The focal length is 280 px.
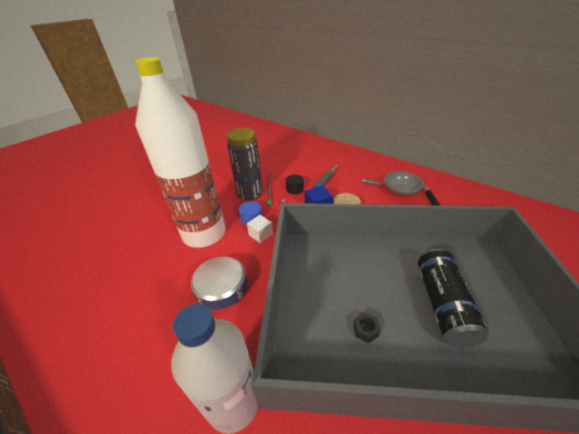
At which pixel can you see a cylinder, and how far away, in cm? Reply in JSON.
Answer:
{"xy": [294, 184], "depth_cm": 63.7}

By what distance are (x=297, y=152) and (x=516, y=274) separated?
56.9 cm

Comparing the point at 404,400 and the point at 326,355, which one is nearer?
the point at 404,400

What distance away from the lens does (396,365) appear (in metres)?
0.36

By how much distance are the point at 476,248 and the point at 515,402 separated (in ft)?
0.97

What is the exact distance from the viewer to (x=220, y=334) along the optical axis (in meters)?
0.24

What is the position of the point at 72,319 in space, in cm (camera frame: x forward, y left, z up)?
(43.1, 33.3, -15.8)

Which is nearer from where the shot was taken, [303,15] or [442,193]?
[442,193]

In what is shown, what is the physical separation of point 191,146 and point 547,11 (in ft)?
2.31

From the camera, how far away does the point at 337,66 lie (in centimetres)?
84.5

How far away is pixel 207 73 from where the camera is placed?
1.24 metres

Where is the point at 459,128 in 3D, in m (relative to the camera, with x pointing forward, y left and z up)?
(0.728, -0.440, 0.229)

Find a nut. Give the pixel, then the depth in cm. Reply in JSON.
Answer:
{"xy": [371, 323], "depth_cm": 39.6}

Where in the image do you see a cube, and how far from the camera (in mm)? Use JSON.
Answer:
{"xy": [260, 229], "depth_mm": 519}

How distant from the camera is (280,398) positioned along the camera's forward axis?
302 millimetres

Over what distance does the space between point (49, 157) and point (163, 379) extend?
83.3 cm

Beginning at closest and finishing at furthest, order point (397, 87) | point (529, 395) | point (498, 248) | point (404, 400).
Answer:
1. point (404, 400)
2. point (529, 395)
3. point (498, 248)
4. point (397, 87)

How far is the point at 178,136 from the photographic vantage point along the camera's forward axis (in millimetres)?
399

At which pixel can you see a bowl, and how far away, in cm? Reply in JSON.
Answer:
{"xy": [403, 183], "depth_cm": 66.4}

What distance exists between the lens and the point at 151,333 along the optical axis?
40.9 cm

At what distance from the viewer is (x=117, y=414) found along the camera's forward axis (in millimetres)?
334
